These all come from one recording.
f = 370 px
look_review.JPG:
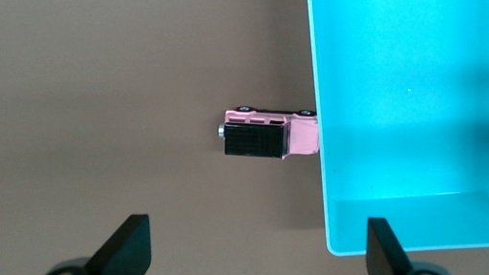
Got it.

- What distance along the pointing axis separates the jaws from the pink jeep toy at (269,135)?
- 259 mm
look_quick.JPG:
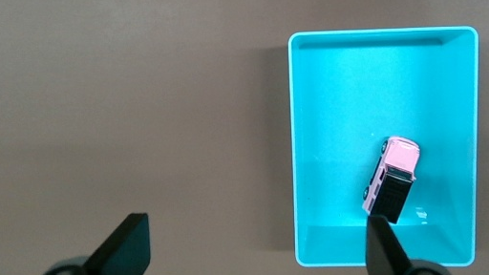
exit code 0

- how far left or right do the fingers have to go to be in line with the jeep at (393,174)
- 164 mm right
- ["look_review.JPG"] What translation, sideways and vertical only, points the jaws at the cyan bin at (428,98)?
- 180 mm right; 18 mm up
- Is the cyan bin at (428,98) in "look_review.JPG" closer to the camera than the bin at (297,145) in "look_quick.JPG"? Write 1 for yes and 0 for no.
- 1
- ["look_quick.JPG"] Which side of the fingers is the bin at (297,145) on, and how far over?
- 30 mm right
